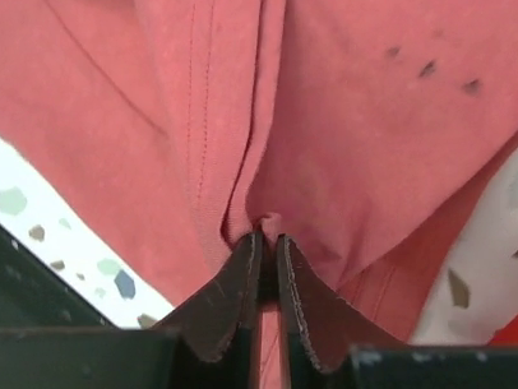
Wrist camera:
What direction, left or right, puts the gripper in line with the cloth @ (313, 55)? Use a full sentence.
Compared with the jaws, the cloth is off to the right.
Tell me the distance between the camera and the cloth. Answer in metres. Roughly is fine. Use a full sentence.
The camera sees the cloth at a depth of 0.19 meters.
